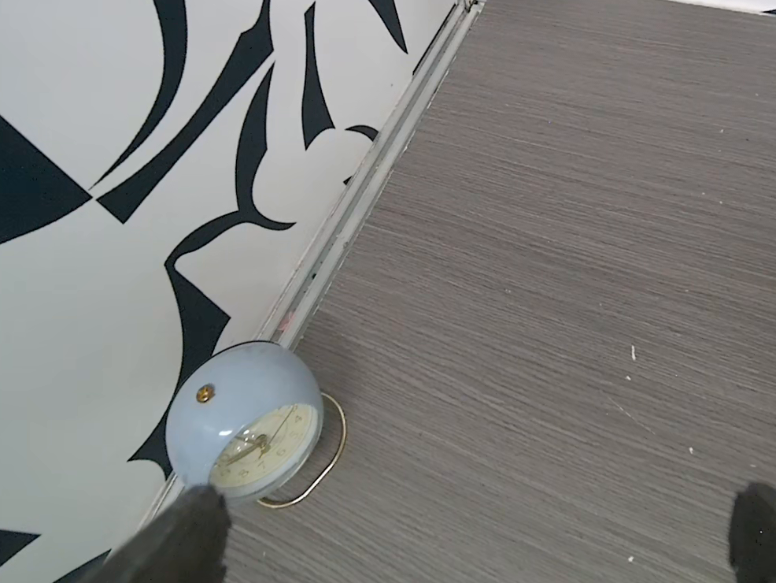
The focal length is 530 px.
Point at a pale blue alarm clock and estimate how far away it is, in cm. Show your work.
Location: (247, 406)
Edge pixels: (197, 370), (291, 477)
Size in pixels = sqrt((291 - 197)^2 + (477 - 370)^2) = 142 px
True size: about 8.5 cm
Depth = focal length * true size / size in pixels = 530 * 8.5 / 142 = 31.7 cm
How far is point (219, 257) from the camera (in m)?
0.411
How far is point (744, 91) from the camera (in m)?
0.488
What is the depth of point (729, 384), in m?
0.353
